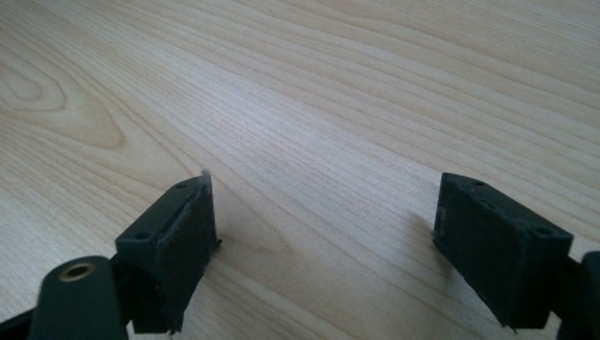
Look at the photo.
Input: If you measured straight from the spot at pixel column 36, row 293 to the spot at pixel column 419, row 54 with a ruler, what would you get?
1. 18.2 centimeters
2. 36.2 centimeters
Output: 1. 18.2 centimeters
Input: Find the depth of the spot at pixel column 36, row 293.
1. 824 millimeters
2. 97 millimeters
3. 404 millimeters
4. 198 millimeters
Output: 2. 97 millimeters
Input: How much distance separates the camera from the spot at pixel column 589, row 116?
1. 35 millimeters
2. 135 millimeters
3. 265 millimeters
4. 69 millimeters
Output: 2. 135 millimeters
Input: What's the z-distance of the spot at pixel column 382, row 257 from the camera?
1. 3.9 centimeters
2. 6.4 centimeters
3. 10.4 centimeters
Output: 3. 10.4 centimeters
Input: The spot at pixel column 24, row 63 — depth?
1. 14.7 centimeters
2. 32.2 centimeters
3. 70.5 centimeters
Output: 1. 14.7 centimeters
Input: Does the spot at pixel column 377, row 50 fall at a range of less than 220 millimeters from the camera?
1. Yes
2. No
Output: 1. Yes
